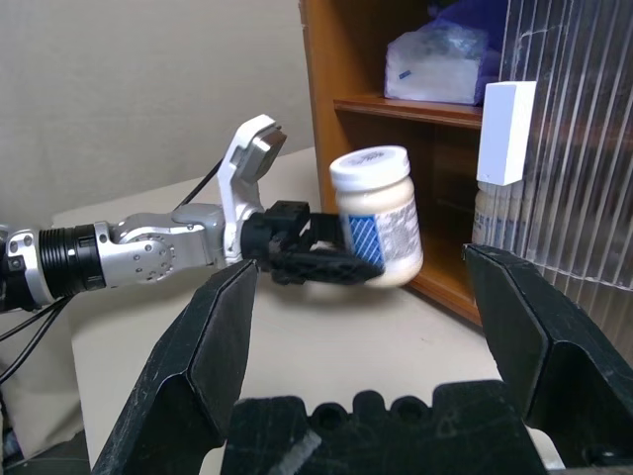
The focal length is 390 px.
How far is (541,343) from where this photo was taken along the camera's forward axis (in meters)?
0.07

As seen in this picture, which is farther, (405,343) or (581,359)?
(405,343)

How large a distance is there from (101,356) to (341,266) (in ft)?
0.61

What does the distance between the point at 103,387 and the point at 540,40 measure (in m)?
0.34

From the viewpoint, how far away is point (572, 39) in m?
0.20

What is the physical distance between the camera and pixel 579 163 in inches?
8.29

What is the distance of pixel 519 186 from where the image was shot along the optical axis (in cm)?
24.2

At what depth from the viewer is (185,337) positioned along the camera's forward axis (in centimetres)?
7.3

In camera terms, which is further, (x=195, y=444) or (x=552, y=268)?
(x=552, y=268)

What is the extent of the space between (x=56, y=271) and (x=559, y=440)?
0.31 metres

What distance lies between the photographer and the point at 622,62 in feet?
0.60

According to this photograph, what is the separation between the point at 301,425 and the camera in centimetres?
6.0

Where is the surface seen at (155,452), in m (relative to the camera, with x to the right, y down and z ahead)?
(-0.025, 0.035, 0.062)

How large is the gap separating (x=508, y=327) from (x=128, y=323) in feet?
1.01

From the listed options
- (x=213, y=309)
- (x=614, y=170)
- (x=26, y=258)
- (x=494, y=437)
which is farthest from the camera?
(x=26, y=258)

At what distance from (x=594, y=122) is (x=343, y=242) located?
0.579ft

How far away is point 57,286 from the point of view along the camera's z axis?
283mm

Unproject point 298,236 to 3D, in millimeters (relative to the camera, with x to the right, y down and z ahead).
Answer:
(-11, -1, 305)

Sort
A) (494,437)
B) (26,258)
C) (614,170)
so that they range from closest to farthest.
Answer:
(494,437) < (614,170) < (26,258)

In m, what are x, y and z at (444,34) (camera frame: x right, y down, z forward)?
(0.102, -0.156, 0.296)

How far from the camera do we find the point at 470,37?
0.28 m

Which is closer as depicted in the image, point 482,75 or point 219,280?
point 219,280

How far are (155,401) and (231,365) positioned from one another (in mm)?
23
